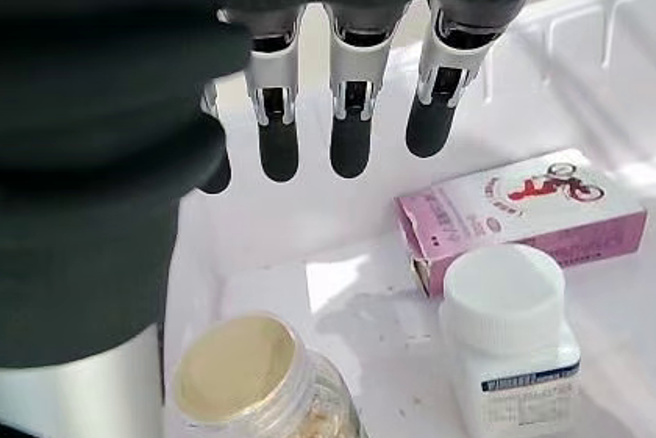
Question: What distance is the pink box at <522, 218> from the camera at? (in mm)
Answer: 244 millimetres

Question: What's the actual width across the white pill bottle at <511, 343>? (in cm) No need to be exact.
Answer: 4 centimetres

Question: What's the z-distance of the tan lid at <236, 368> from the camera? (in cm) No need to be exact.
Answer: 13 centimetres

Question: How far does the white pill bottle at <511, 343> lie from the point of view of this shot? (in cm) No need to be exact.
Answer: 15 centimetres

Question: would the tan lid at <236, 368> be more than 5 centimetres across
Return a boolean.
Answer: false

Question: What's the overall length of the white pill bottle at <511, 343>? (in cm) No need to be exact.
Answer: 7 centimetres

